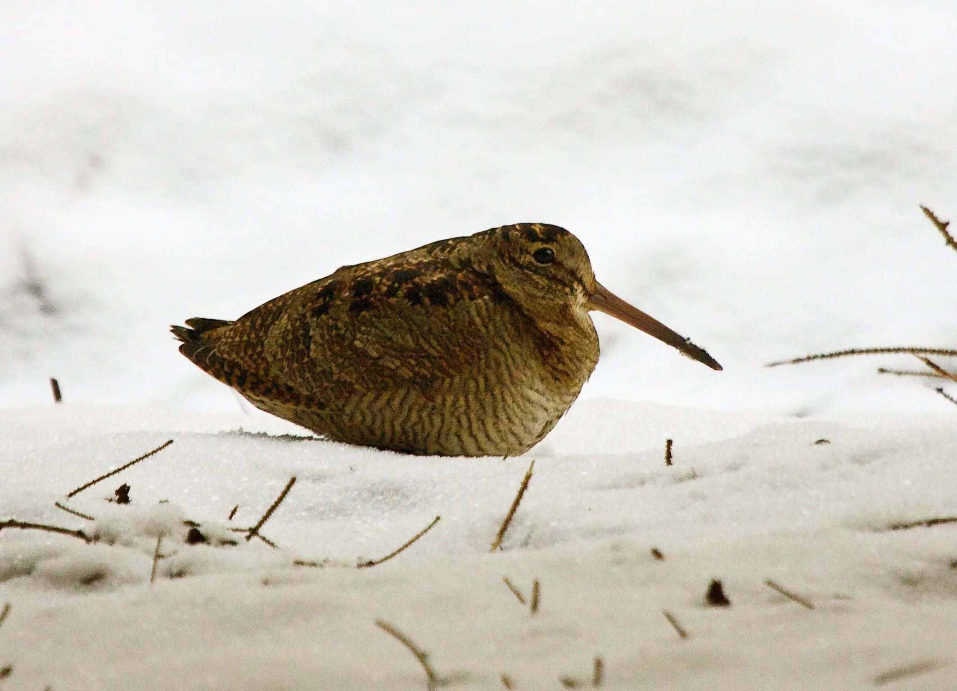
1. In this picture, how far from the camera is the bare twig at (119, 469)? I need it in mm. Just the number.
670
